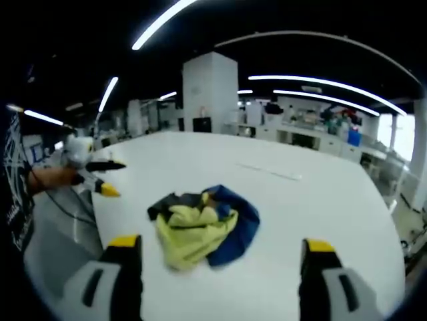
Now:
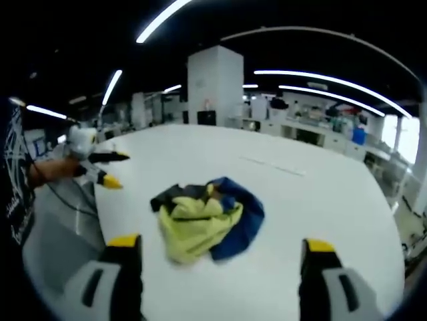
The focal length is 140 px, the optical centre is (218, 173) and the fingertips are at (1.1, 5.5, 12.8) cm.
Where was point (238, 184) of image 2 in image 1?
[233, 192]
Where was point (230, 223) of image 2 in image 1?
[226, 230]
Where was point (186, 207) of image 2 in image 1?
[182, 215]
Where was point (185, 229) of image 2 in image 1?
[181, 236]
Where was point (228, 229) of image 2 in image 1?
[224, 236]
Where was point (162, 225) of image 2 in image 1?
[159, 234]
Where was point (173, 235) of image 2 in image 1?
[171, 242]
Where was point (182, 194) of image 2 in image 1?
[178, 202]
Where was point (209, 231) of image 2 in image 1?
[204, 239]
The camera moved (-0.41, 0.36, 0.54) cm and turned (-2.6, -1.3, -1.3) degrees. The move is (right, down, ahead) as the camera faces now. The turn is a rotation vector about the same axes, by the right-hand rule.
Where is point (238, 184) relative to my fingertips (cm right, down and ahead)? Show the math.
Match in image 1: (233, 192)
Lens distortion: small
With the camera's turn undone = (233, 192) rotated by (2.6, 1.3, 1.3) degrees = (236, 186)
Parallax in x = 236 − 238 = -2 px, too small to triangulate
Depth ≈ 32.4 cm
Right of the camera = (x − centre x) × depth ÷ focal length = (238 − 218) × 32.4 ÷ 140 = 4.6 cm
Down from the camera = (y − centre y) × depth ÷ focal length = (184 − 173) × 32.4 ÷ 140 = 2.5 cm
Offset = (right, down, depth) − fingertips = (4.6, 2.5, 32.4) − (1.1, 5.5, 12.8) = (3.5, -3.0, 19.6) cm
Between the fingers? no
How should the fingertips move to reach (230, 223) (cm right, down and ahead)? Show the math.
Match in image 1: (226, 230)
Lens distortion: small
With the camera's turn undone = (226, 230) rotated by (2.6, 1.3, 1.3) degrees = (228, 223)
Parallax in x = 228 − 230 = -2 px, too small to triangulate
Depth ≈ 24.2 cm
Right of the camera ≈ 2.1 cm
Down from the camera ≈ 8.9 cm
Offset = (right, down, depth) − fingertips = (2.1, 8.9, 24.2) − (1.1, 5.5, 12.8) = (1.0, 3.4, 11.4) cm
Between the fingers? no
